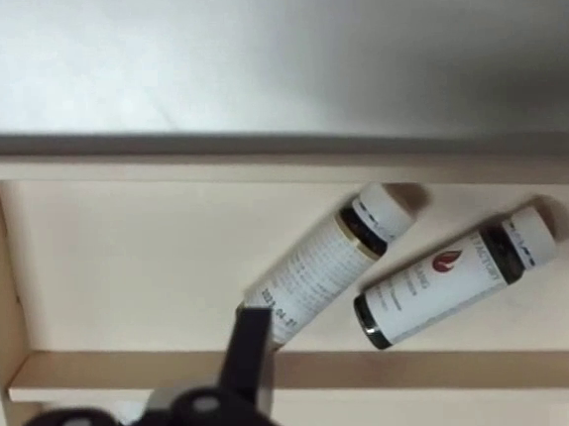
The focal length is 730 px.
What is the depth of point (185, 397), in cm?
11.5
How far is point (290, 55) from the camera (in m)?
0.263
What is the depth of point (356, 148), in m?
0.276
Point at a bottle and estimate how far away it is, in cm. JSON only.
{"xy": [484, 261], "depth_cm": 26.7}
